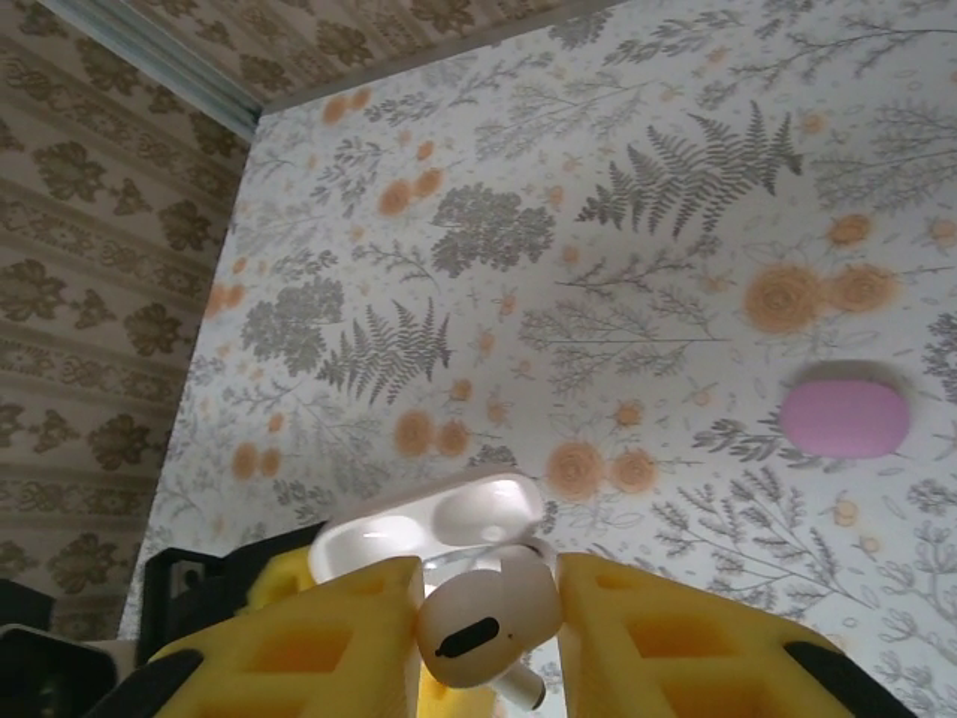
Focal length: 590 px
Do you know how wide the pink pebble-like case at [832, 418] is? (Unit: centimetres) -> 4 cm
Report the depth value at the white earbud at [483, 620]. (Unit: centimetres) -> 8 cm
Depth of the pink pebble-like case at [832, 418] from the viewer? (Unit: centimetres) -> 31 cm
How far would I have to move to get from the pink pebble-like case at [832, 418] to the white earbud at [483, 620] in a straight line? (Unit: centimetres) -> 29 cm
